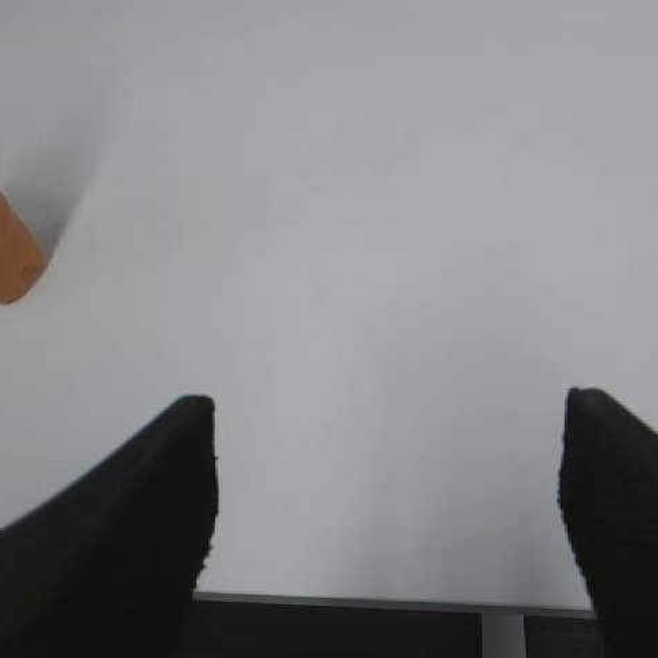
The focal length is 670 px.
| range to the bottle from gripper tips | 371 mm |
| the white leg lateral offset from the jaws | right by 55 mm |
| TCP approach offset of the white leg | 137 mm |
